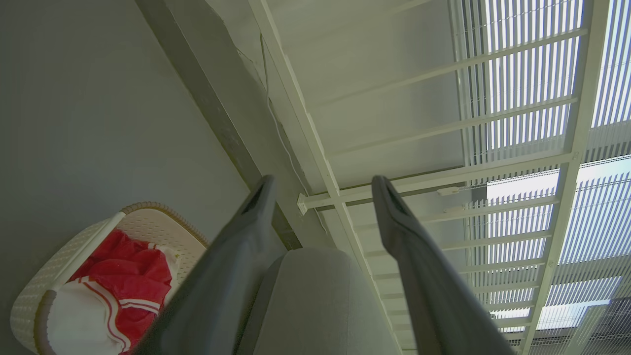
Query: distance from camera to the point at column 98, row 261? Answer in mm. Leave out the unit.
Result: 357
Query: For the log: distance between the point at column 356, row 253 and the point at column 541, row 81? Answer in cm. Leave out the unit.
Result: 95.2
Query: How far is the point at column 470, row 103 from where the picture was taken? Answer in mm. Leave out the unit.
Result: 810
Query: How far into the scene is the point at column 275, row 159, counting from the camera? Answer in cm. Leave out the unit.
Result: 92.2
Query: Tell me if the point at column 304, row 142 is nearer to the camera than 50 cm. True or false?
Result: false
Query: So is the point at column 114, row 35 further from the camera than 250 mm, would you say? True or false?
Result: true
